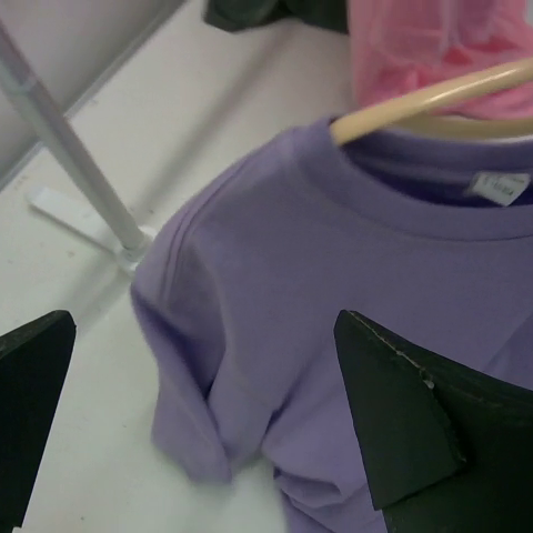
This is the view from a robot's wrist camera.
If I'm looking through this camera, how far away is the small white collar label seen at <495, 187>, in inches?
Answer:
Around 8.0 in.
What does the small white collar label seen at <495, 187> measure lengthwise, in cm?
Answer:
2.6 cm.
